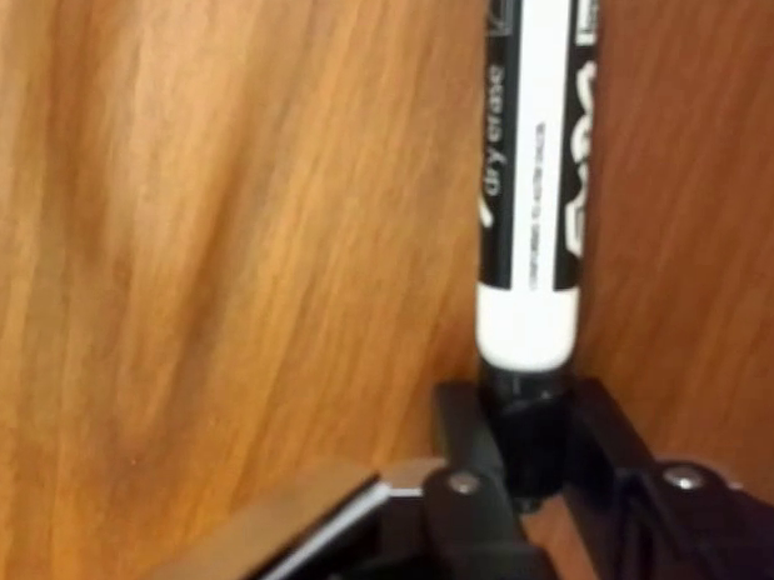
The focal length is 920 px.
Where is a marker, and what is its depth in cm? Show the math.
Pixel: (537, 254)
Edge pixels: (484, 138), (588, 144)
Span in pixels = √((588 - 484)² + (144 - 138)²) = 104 px
True span ≈ 1.6 cm
Distance from the camera = focal length × true span / span in pixels = 920 × 1.6 / 104 = 14.2 cm
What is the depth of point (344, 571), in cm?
11.0
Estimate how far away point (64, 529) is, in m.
0.189
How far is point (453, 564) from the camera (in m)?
0.107
